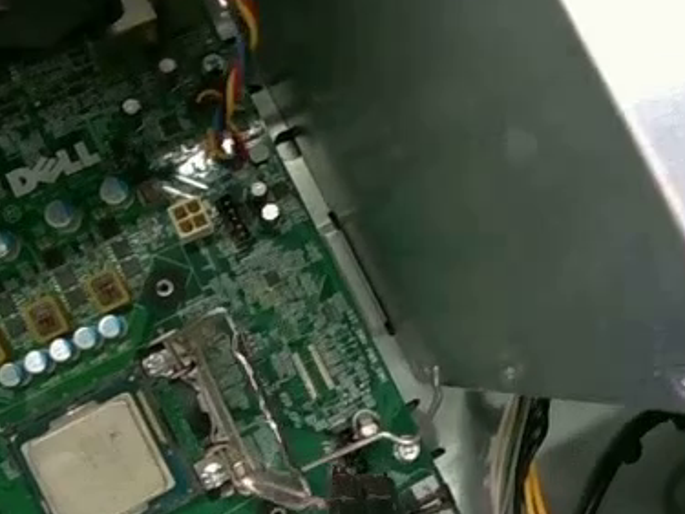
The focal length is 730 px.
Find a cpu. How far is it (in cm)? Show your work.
Pixel: (95, 463)
Opposite edges: (38, 491), (159, 443)
Apparent size = √((159 − 38)² + (491 − 443)²) = 130 px
Physical size ≈ 3.5 cm
Distance from the camera = focal length × physical size ÷ apparent size = 730 × 3.5 ÷ 130 = 19.7 cm
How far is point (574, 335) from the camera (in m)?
0.127
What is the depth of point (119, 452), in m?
0.203
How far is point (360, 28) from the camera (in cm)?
15.0
